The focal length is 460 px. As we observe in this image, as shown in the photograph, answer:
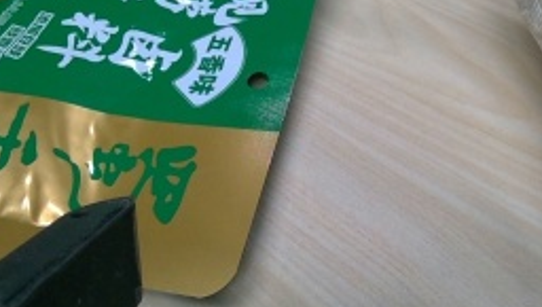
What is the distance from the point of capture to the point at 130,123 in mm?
165

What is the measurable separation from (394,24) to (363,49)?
0.021m

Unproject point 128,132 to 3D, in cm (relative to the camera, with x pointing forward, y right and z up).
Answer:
(16.3, -4.8, 0.7)

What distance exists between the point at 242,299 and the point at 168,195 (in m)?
0.041

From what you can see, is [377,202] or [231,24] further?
[231,24]

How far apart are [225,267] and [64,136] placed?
0.075 meters

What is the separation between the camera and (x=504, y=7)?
192 millimetres

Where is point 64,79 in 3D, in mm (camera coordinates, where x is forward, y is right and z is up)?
(175, -74, 27)

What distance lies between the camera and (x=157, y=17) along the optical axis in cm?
19.4

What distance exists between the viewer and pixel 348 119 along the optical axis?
165 mm

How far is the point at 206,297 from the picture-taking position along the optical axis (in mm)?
132

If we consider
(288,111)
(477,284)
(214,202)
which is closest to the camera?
(477,284)

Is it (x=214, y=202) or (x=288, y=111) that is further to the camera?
(x=288, y=111)

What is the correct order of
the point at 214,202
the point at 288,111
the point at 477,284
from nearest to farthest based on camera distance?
the point at 477,284 → the point at 214,202 → the point at 288,111

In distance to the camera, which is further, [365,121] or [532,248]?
[365,121]

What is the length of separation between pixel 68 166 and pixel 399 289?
0.370 ft

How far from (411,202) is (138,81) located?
107 millimetres

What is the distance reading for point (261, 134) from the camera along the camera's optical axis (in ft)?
0.515

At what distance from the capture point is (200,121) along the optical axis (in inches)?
6.40

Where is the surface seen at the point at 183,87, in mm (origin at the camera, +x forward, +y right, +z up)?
(173, -31, 24)

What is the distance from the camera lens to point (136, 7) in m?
0.198

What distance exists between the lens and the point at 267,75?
0.563ft
